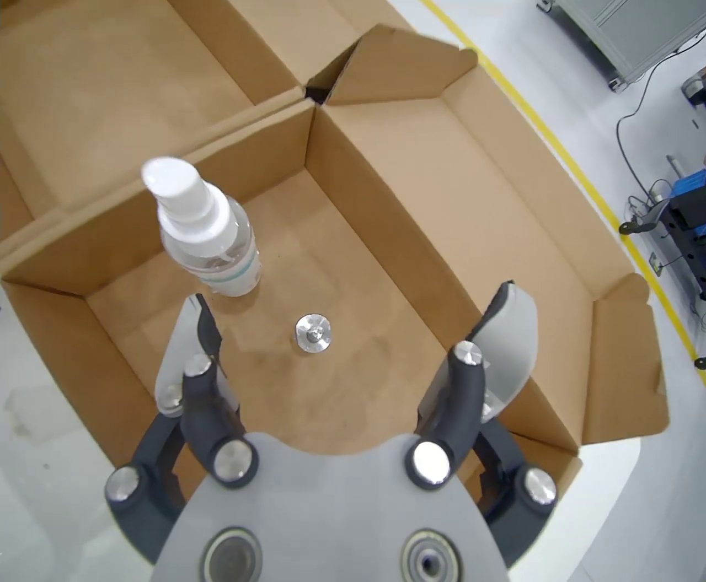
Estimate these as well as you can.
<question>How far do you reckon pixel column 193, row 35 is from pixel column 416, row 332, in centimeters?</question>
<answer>~36.1 cm</answer>
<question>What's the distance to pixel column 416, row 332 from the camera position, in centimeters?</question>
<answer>That's 24.0 cm.</answer>
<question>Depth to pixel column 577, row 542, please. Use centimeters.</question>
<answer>Around 24.0 cm.</answer>
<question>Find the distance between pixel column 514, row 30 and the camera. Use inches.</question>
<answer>The depth is 62.9 in.</answer>
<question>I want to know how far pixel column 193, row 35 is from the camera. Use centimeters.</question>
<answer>24.3 cm from the camera.</answer>
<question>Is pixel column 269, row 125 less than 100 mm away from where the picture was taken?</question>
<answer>No</answer>
